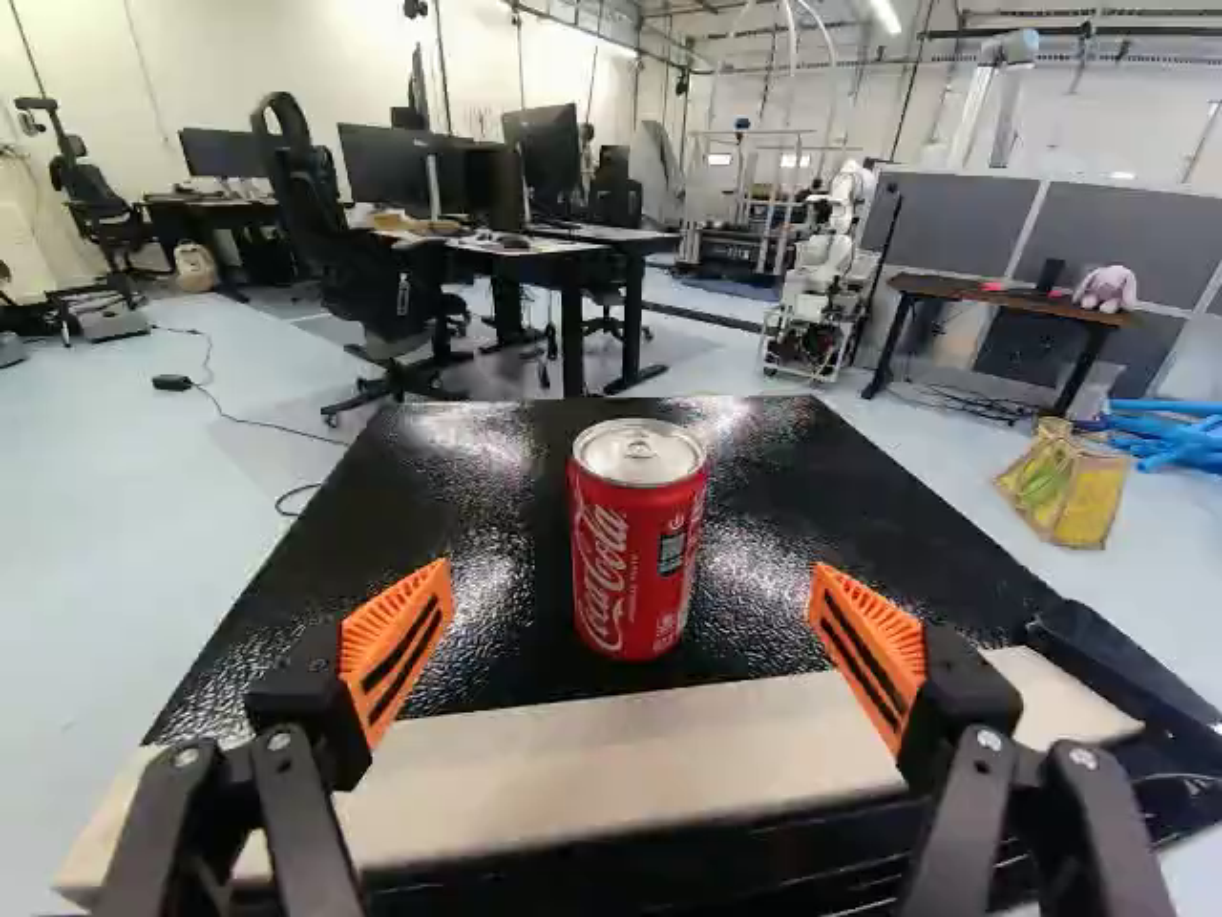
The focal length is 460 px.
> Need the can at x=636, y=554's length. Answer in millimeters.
Approximately 114 mm.
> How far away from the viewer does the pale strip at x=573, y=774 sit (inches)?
Estimated at 7.1 in.
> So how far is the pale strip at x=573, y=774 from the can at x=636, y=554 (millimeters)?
91 mm
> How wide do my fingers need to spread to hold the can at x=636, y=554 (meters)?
Around 0.056 m, I'd say.
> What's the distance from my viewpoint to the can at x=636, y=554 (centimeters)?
The can at x=636, y=554 sits about 18.5 cm away.
